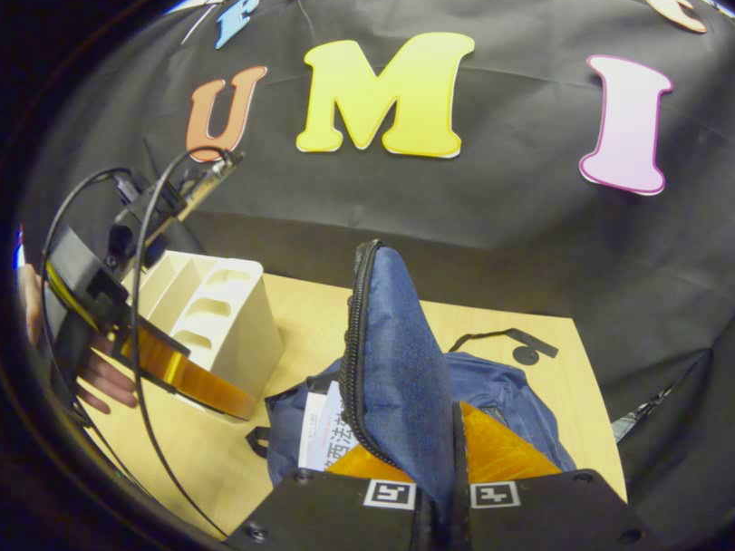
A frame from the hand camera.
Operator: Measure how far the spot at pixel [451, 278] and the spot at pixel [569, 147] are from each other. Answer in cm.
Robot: 41.5cm
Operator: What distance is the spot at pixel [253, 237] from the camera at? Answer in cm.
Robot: 78.2cm
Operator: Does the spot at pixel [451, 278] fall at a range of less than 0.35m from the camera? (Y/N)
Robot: N
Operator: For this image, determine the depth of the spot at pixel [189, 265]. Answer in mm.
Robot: 520mm
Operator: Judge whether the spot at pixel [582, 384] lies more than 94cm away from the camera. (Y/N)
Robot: N
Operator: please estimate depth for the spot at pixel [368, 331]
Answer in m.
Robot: 0.104m
